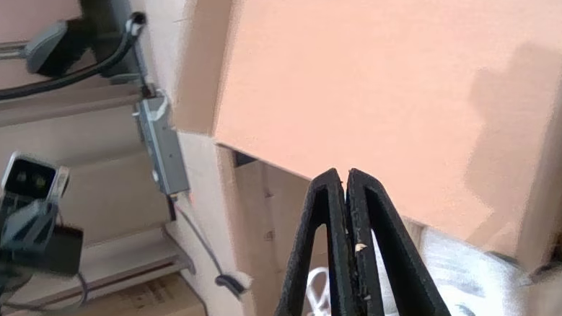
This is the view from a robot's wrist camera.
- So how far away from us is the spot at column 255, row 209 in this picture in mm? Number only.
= 485
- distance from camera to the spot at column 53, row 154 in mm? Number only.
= 1172
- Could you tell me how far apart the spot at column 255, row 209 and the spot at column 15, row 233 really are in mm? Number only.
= 252
